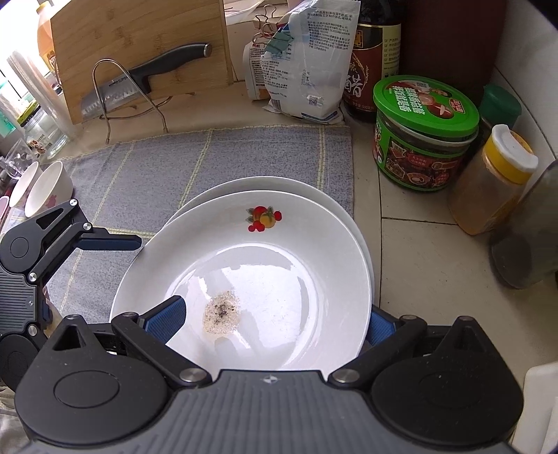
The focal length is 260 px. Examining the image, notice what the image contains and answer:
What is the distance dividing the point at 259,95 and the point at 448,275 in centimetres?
32.1

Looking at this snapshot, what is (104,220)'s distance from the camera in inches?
11.65

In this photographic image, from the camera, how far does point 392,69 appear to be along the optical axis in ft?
0.682

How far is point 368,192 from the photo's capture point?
0.778 ft

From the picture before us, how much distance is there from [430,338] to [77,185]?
494 millimetres

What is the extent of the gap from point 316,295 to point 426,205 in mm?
153

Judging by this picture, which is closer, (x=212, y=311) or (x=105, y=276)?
(x=212, y=311)

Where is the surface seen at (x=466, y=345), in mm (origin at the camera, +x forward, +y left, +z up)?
(67, -70, -38)

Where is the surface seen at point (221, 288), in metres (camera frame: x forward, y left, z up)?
(0.174, 0.033, -0.034)

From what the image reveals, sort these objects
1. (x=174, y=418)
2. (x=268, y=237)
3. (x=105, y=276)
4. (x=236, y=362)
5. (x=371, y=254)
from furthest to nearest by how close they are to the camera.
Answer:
1. (x=105, y=276)
2. (x=371, y=254)
3. (x=268, y=237)
4. (x=236, y=362)
5. (x=174, y=418)

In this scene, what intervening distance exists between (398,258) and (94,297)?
32.0 centimetres

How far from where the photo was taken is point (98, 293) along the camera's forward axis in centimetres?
24.7

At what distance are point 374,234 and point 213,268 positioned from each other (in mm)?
140

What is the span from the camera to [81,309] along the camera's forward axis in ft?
0.797

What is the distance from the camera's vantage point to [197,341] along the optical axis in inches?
6.31

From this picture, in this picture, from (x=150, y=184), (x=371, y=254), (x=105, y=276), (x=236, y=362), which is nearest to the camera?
(x=236, y=362)

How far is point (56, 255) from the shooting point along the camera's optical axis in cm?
14.3

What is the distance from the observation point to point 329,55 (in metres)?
0.206

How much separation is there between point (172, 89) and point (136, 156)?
0.370ft

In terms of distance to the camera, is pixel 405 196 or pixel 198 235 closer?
pixel 198 235

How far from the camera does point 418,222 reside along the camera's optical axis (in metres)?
0.212

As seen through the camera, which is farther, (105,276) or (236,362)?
(105,276)

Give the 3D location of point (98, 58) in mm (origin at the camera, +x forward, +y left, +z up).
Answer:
(270, 274, 289)
